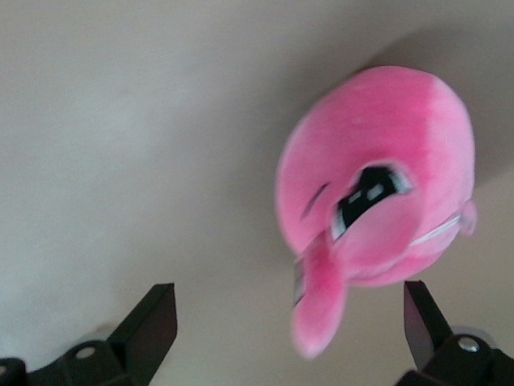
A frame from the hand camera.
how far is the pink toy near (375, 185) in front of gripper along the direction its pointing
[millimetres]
Approx. 62 millimetres

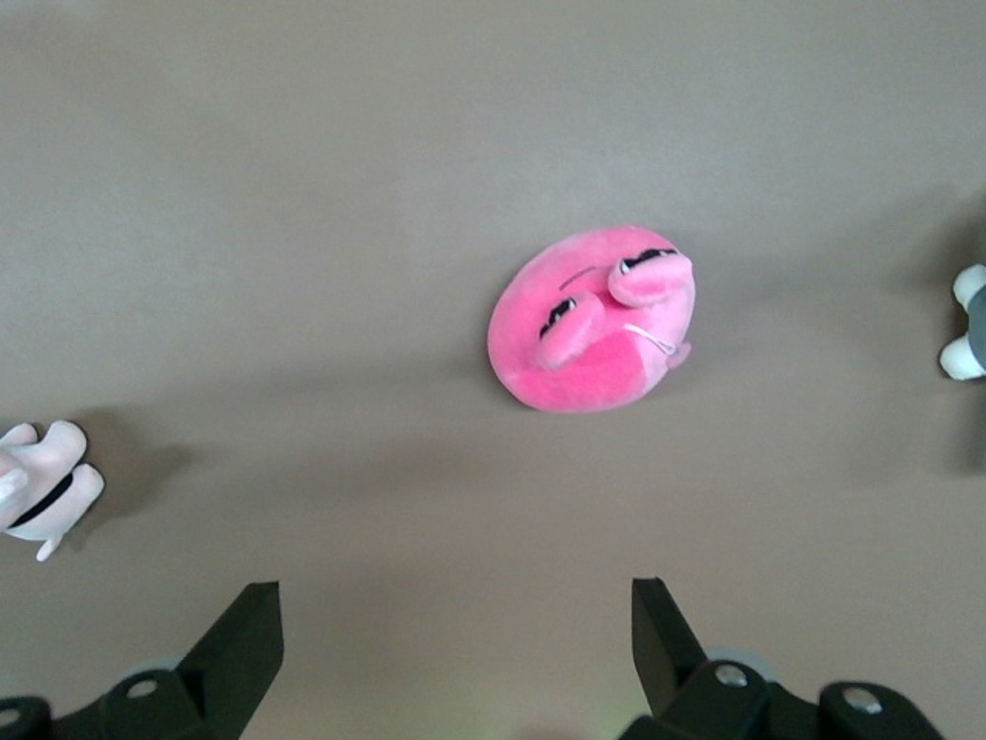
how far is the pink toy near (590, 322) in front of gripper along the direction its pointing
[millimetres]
Approx. 272 millimetres

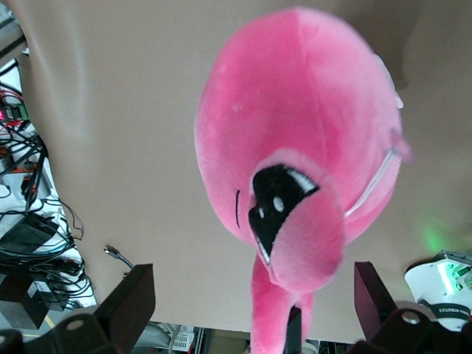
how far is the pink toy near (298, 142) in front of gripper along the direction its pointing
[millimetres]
Approx. 43 millimetres

